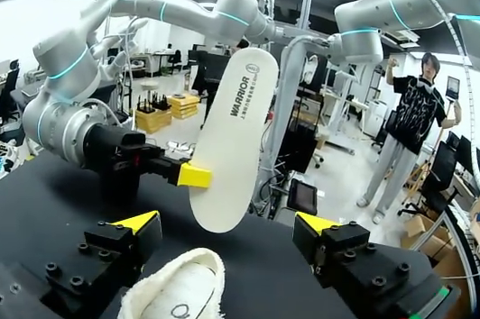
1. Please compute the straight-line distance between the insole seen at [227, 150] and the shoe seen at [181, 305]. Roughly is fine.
0.22 m
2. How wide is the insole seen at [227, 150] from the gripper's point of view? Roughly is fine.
0.08 m
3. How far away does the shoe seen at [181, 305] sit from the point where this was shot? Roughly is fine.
0.18 m
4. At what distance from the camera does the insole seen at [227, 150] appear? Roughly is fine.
0.24 m
